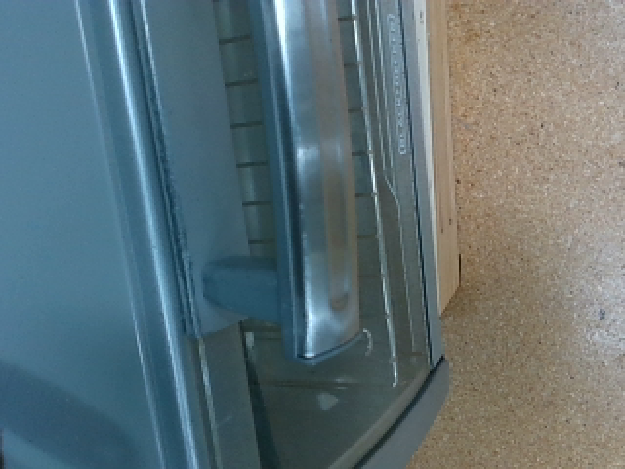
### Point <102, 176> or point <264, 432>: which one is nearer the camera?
point <102, 176>

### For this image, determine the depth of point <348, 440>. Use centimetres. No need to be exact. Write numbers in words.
twenty-four centimetres

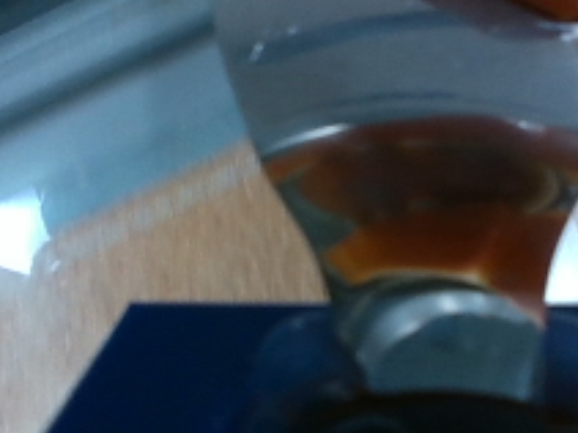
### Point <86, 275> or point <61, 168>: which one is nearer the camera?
point <61, 168>

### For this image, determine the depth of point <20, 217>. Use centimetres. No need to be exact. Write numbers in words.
nineteen centimetres

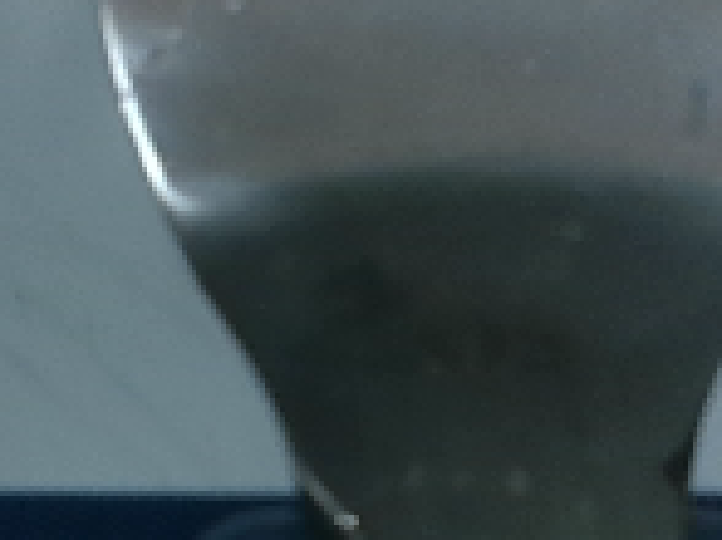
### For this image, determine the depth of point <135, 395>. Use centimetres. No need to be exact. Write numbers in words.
sixteen centimetres

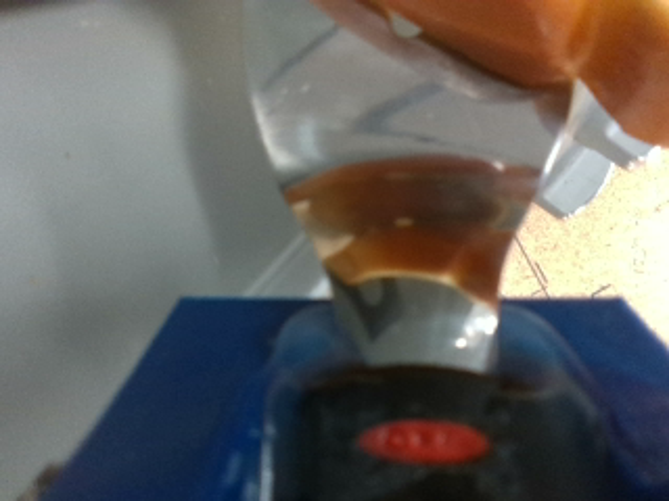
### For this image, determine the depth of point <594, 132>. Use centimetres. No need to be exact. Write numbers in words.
twenty centimetres

